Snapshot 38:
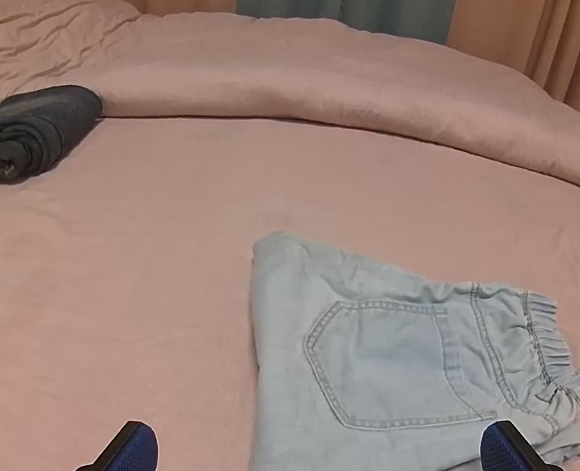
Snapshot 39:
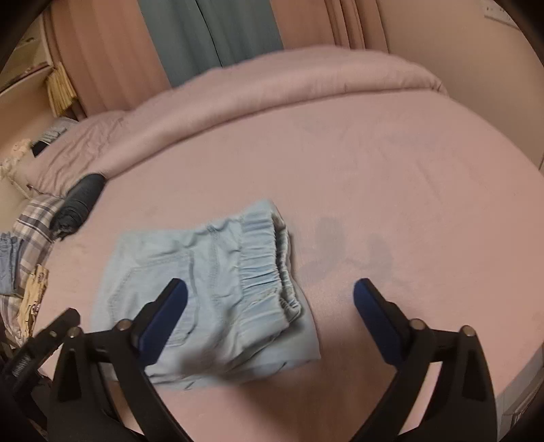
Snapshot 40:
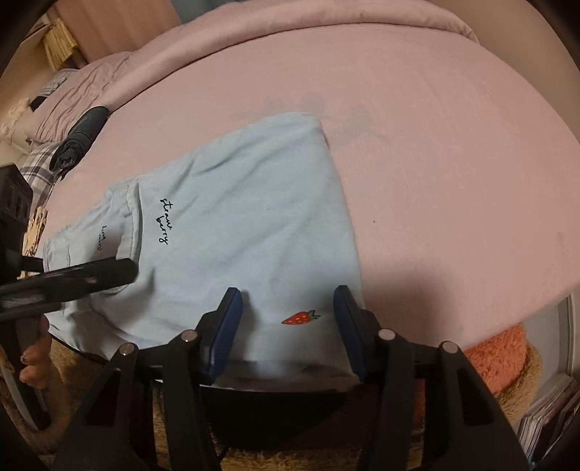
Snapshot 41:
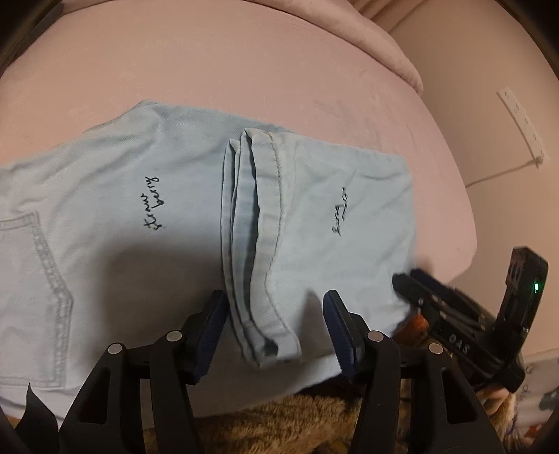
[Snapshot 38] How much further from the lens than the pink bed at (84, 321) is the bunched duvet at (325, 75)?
373 mm

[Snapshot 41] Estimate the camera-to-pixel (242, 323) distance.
102 mm

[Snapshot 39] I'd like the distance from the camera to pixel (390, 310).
79 mm

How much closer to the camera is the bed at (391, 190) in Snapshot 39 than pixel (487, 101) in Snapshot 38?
458 mm

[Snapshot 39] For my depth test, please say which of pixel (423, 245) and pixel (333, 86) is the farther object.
pixel (333, 86)

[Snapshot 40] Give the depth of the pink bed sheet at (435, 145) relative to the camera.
159 mm

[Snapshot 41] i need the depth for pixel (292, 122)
167 mm

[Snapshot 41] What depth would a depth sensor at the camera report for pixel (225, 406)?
87 mm

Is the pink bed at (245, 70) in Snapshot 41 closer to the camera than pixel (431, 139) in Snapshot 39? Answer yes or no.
yes

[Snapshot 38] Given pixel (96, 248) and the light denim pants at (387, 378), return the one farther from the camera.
pixel (96, 248)

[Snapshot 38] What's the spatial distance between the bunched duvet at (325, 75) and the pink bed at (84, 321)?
561 mm

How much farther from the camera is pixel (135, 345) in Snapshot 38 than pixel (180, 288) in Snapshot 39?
164 mm

